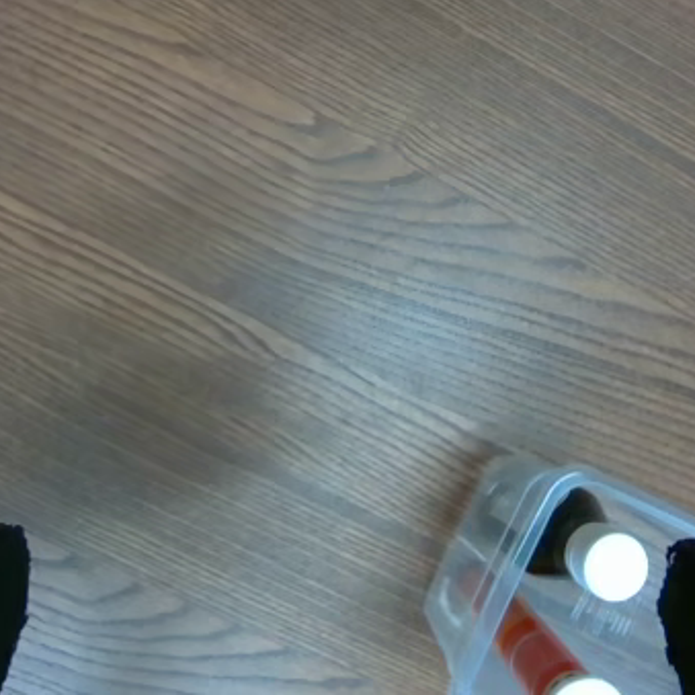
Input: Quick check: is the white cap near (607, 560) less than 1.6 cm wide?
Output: no
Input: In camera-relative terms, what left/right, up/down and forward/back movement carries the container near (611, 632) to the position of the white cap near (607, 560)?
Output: left 5.2 cm / up 8.8 cm / back 12.4 cm
